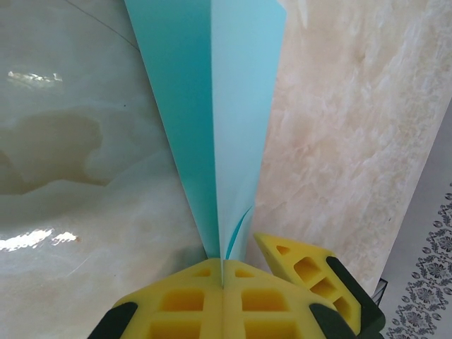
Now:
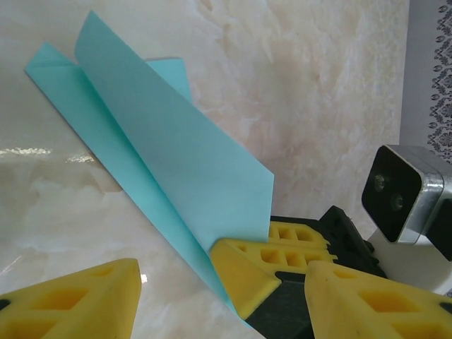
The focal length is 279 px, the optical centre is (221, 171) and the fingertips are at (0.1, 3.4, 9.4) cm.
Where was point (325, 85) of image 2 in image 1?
[369, 70]
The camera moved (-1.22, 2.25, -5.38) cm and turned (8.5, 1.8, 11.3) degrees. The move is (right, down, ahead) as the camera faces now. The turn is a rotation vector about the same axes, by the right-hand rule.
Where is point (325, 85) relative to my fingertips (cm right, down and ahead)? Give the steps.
In image 1: (369, 70)
Lens distortion: small
With the camera's turn undone = (369, 70) rotated by (-8.5, -1.8, -11.3) degrees = (334, 91)
Disparity in x = 334 - 325 = 9 px, too small to triangulate
Depth ~ 29.5 cm
Right of the camera ~ 11.1 cm
Down from the camera ~ -9.3 cm
From the fingertips = (right, down, depth) - fingertips = (11.1, -9.3, 29.5) - (0.1, 3.4, 9.4) = (11.0, -12.7, 20.1) cm
Between the fingers? no
